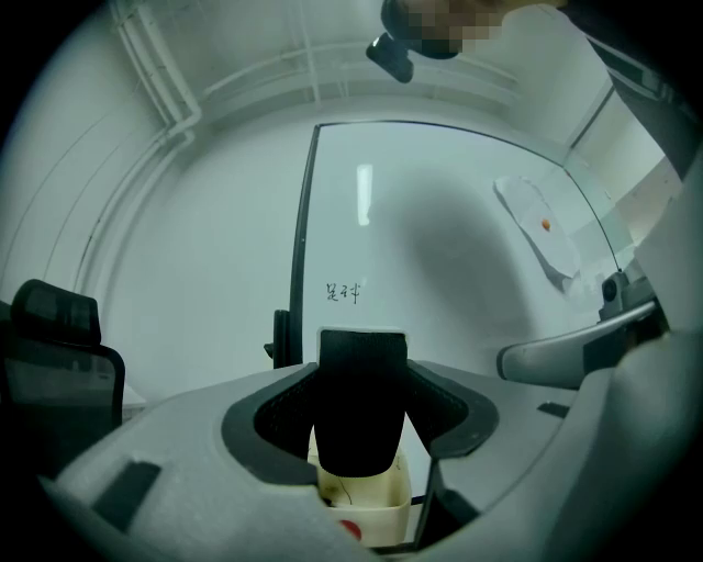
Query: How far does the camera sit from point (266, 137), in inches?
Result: ~15.9 in
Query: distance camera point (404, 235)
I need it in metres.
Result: ~0.257 m
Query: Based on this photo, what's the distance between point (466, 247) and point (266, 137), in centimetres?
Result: ~65.1 cm
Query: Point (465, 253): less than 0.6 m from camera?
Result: Yep
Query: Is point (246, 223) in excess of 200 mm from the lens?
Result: Yep
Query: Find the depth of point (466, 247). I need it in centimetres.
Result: ~24.7 cm
